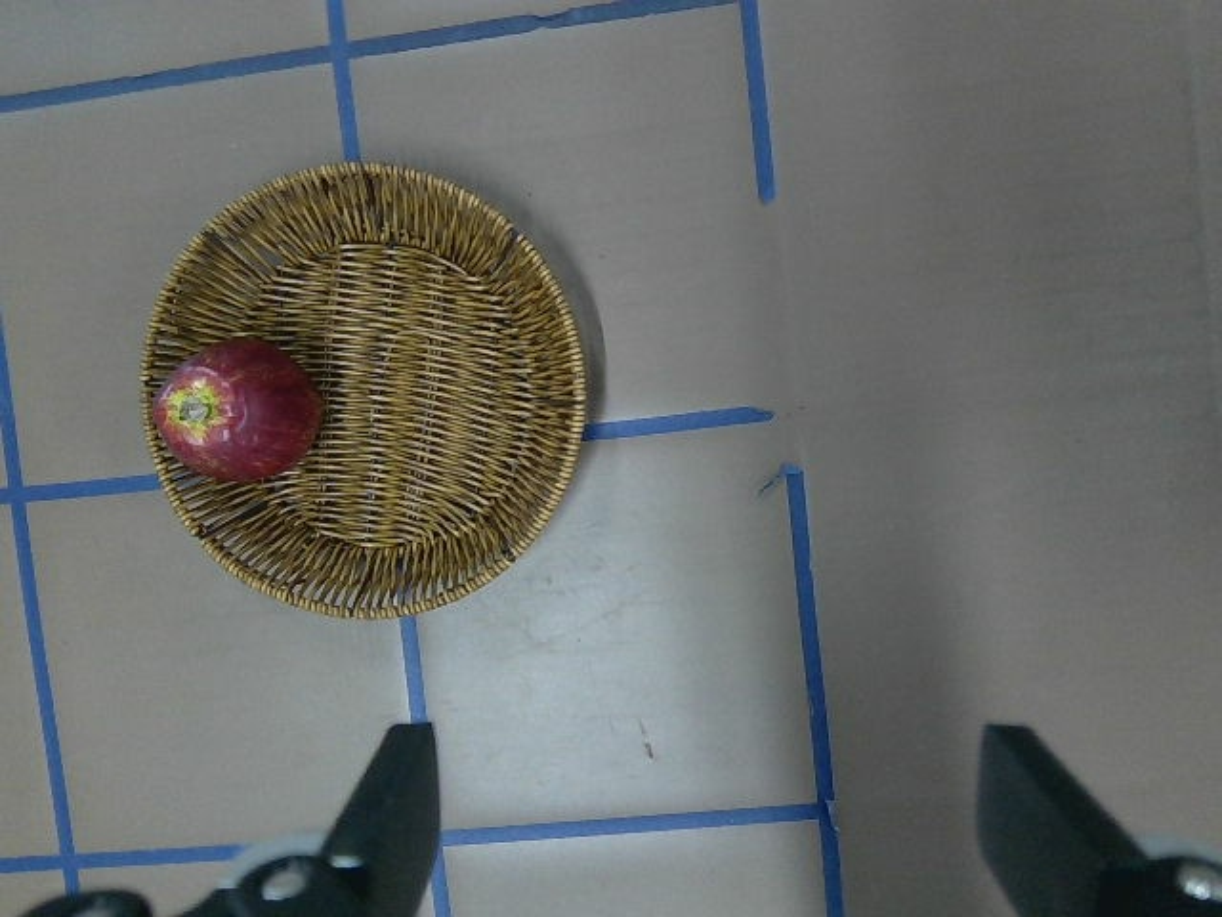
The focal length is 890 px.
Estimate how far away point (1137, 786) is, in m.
0.510
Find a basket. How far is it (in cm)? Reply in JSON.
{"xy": [426, 319], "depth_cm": 51.9}
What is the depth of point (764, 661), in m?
0.521
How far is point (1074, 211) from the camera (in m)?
0.498
